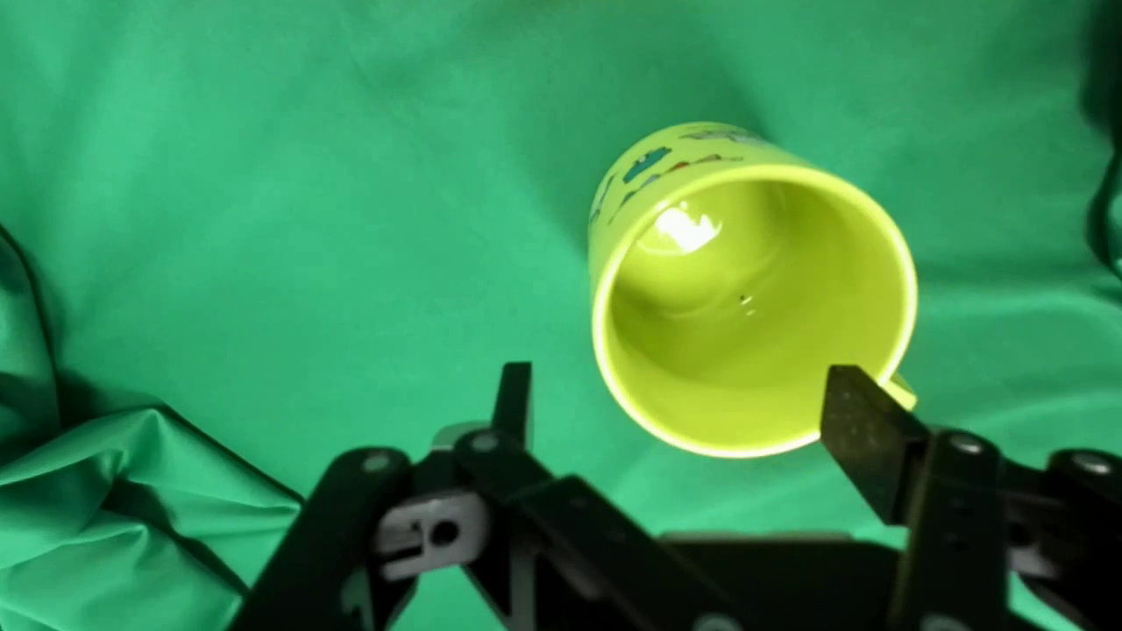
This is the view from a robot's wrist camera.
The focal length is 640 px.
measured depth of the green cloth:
26 cm
